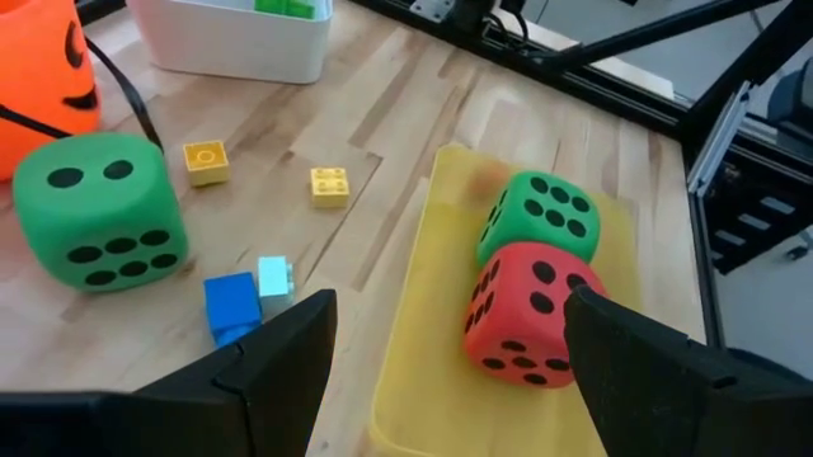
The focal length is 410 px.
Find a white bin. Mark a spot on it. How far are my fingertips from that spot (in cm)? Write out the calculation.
Where the fingertips would meet: pixel (448, 304), depth ≈ 11.0 cm
White bin: pixel (210, 37), depth ≈ 40.9 cm
Forward = object depth - fingertip depth = 40.9 - 11.0 = 29.9 cm
Right of the fingertips ≈ -21.1 cm
Down from the fingertips ≈ -21.5 cm
Distance = √(forward² + right² + down²) = √(29.9² + (-21.1)² + (-21.5)²) = 42.4 cm
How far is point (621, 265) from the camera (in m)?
0.353
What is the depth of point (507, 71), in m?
0.604
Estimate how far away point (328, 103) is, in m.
0.467
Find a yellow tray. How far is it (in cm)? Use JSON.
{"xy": [450, 413], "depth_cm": 29.9}
